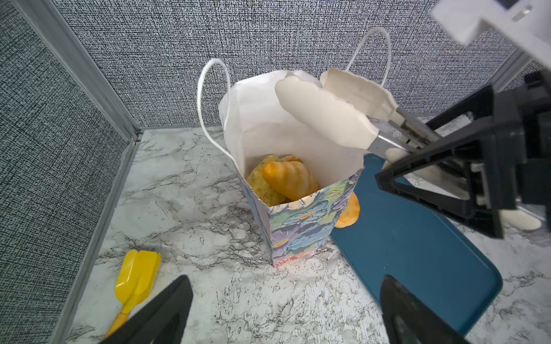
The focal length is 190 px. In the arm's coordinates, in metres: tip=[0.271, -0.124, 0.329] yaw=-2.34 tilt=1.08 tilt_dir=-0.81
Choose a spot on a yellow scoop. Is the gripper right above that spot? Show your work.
Yellow scoop: at (140, 264)
Where the gripper would land: (270, 312)
Gap right in the image ≈ -0.256 m
Gap up in the image ≈ 0.075 m
Image right, in the arm's axes = (cos(yaw), sin(yaw)) = (cos(-2.34), sin(-2.34)) = (-0.696, -0.718)
Image up, in the arm's axes = (-sin(yaw), cos(yaw)) = (0.718, -0.696)
Move = gap right × image right + gap up × image up = -0.256 × (-0.696, -0.718) + 0.075 × (0.718, -0.696) = (0.232, 0.132) m
Target = tip + move = (0.271, -0.124) + (0.232, 0.132) = (0.503, 0.008) m
Distance to move = √(0.232² + 0.132²) = 0.267 m
Lined up (within 0.02 m)? 0.267 ≥ 0.02, so no
